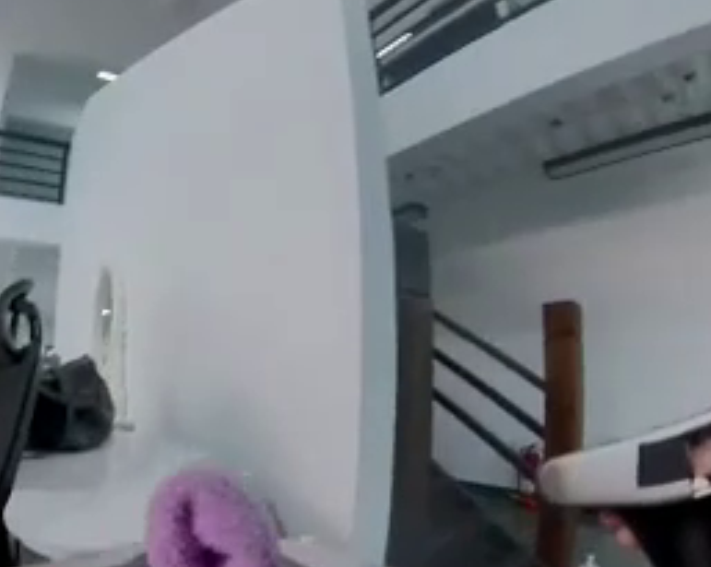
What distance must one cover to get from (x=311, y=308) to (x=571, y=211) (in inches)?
103.36

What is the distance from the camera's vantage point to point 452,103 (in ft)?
7.500

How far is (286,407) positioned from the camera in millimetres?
867

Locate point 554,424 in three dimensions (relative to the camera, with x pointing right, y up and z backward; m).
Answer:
(0.831, -0.538, -1.685)

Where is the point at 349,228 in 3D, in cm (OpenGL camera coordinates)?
(-0.9, 10.8, -83.7)

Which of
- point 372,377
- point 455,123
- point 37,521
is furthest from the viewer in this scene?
point 455,123

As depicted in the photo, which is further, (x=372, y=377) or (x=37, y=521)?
(x=372, y=377)

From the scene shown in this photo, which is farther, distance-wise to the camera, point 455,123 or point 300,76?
point 455,123

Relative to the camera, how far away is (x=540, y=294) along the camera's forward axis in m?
2.986

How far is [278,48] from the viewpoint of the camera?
1.106 metres

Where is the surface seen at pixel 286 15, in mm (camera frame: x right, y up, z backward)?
(-146, 757, -1095)

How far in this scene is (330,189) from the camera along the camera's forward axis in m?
0.890

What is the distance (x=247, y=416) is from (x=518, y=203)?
2797 mm

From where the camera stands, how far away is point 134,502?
51.1 cm

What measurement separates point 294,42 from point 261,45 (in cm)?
17.7

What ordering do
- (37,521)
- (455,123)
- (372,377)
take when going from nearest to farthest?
(37,521)
(372,377)
(455,123)

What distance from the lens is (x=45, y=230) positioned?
3261 millimetres

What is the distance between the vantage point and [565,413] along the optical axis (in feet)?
5.475

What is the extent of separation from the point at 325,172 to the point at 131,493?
0.741 m

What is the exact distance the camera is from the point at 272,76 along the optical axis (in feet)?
3.614

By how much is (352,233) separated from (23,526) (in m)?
0.735

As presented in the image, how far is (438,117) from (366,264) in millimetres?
1813

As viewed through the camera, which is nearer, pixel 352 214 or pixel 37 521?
pixel 37 521
